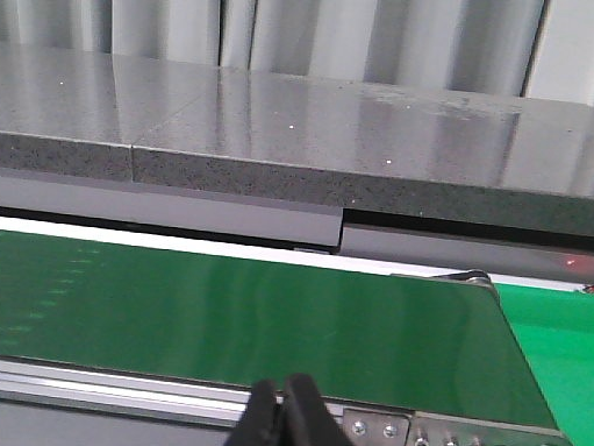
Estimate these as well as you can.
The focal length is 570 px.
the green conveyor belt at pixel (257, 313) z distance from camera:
35.8cm
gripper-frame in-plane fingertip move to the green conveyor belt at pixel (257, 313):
1.7cm left and 8.3cm down
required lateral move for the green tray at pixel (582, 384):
right
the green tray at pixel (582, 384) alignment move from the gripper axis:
22.5cm right and 16.4cm down
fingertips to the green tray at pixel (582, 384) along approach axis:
27.8cm
